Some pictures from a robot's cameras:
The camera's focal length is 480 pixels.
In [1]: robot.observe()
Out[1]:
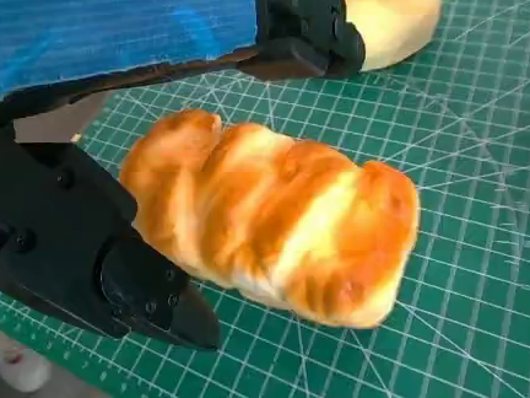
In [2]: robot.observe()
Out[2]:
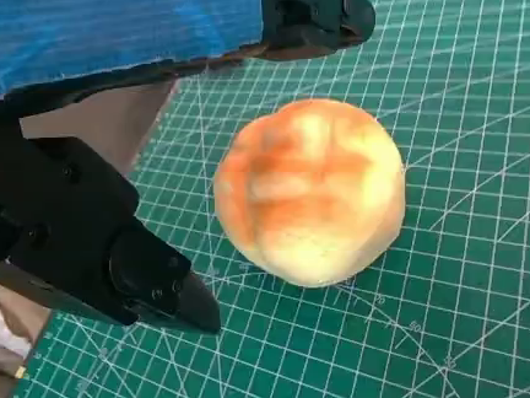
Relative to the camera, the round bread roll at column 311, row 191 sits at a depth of 0.169 m.
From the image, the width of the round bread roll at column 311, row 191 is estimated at 0.074 m.
